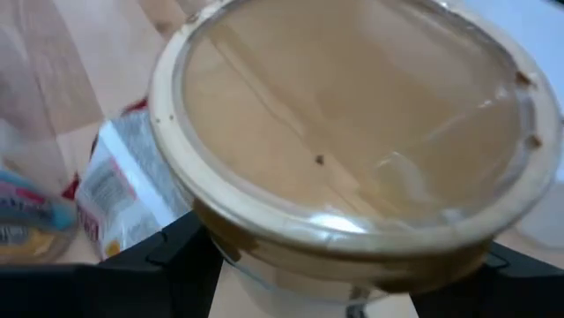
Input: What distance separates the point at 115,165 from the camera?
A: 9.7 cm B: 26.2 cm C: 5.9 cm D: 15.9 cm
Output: D
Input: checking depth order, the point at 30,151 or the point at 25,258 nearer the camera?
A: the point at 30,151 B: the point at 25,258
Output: B
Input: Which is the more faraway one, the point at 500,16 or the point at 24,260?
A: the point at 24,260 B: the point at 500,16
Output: B
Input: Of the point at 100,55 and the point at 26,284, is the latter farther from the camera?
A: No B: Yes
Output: A
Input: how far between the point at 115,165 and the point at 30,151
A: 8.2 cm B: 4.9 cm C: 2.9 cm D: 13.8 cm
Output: D
